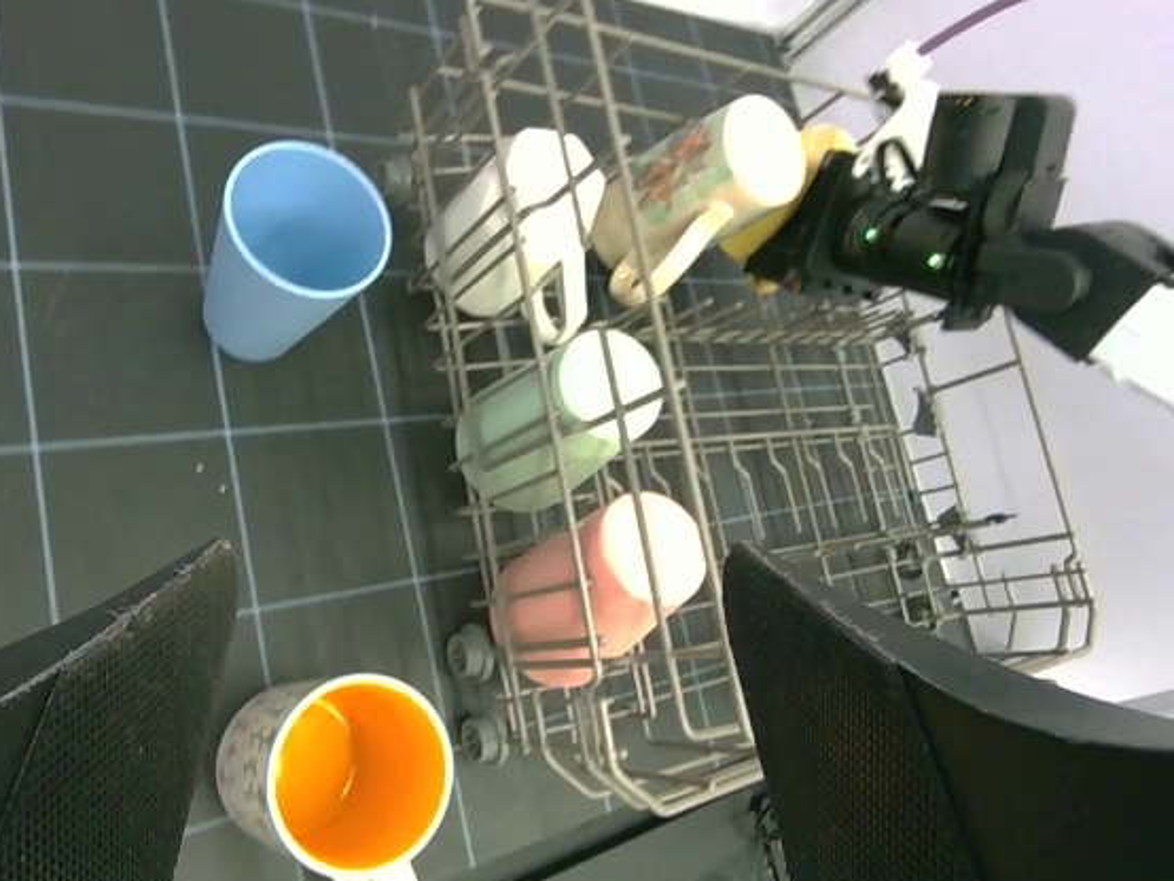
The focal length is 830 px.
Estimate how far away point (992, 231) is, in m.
0.466
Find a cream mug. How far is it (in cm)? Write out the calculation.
Location: (730, 168)
Endpoints: (603, 259), (791, 122)
Apparent span = sqrt((791 - 603)^2 + (259 - 122)^2) = 233 px
Real span ≈ 15.8 cm
Depth = focal length * real span / apparent span = 830 * 15.8 / 233 = 56.3 cm
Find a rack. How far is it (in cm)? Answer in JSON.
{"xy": [795, 439], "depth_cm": 74.7}
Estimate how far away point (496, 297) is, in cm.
52.2
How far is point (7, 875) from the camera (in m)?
0.074
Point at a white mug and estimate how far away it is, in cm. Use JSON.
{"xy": [333, 767], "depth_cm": 47.4}
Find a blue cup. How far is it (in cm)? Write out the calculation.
Location: (306, 231)
Endpoints: (279, 354), (322, 147)
Apparent span = sqrt((322 - 279)^2 + (354 - 147)^2) = 211 px
Real span ≈ 12.5 cm
Depth = focal length * real span / apparent span = 830 * 12.5 / 211 = 49.2 cm
